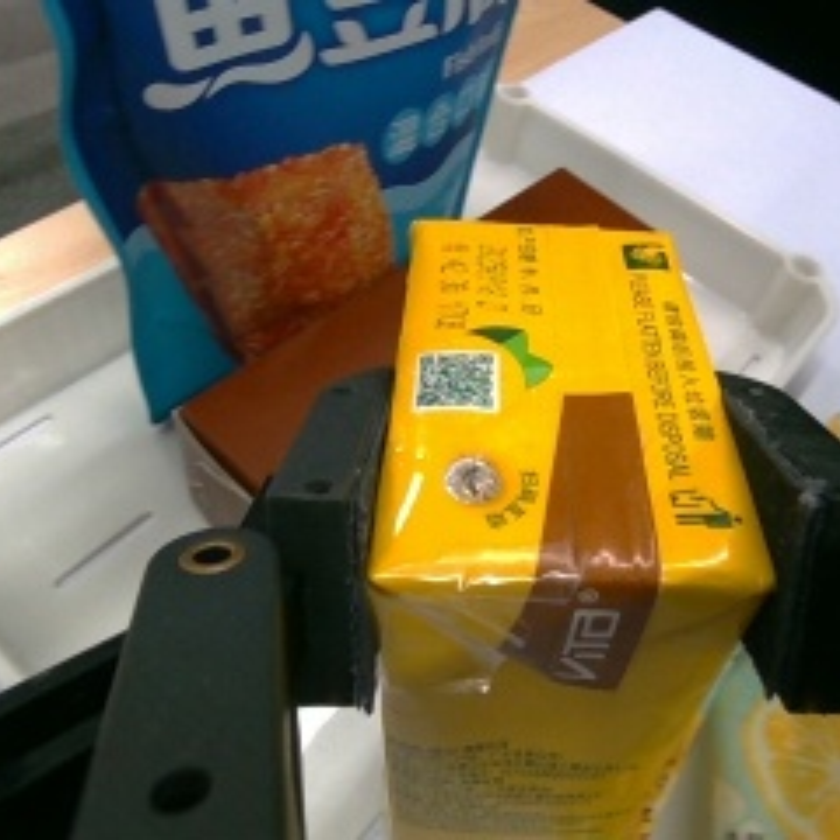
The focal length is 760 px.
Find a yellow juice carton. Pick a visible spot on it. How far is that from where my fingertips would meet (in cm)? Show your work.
Where the fingertips would meet: pixel (536, 433), depth ≈ 11.2 cm
Yellow juice carton: pixel (575, 572), depth ≈ 7.5 cm
Forward = object depth - fingertip depth = 7.5 - 11.2 = -3.7 cm
Right of the fingertips ≈ 0.1 cm
Down from the fingertips ≈ 1.3 cm
Total distance = √(forward² + right² + down²) = √((-3.7)² + 0.1² + 1.3²) = 3.9 cm
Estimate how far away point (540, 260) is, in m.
0.109
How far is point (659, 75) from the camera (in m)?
0.486
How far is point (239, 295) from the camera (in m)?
0.236
